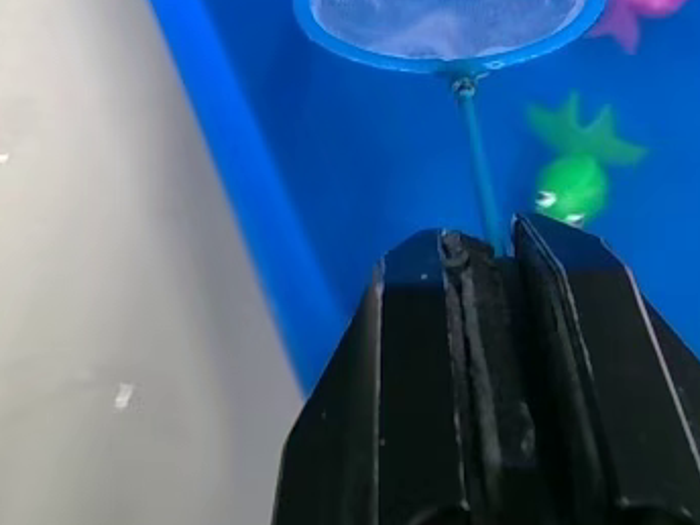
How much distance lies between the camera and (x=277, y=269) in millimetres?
143

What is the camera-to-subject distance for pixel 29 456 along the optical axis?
0.208m

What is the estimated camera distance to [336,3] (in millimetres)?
184

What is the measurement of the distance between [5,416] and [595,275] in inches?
7.13

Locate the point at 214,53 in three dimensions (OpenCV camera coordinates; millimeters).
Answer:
(-30, -47, 178)

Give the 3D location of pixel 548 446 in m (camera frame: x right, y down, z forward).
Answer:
(0.016, 0.015, 0.064)

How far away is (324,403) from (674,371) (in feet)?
0.093

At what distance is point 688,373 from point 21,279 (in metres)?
0.199

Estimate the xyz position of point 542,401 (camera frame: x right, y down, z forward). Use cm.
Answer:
(1.6, 1.2, 6.7)

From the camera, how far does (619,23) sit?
0.218 m

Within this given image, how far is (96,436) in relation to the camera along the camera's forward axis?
0.209m

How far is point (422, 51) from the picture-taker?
0.583 feet

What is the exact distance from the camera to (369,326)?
7.0 cm

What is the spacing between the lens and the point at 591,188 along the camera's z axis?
0.193m

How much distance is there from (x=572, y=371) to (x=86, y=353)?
0.177 m

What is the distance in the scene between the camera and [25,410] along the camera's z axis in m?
0.213

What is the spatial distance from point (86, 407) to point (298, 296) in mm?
98
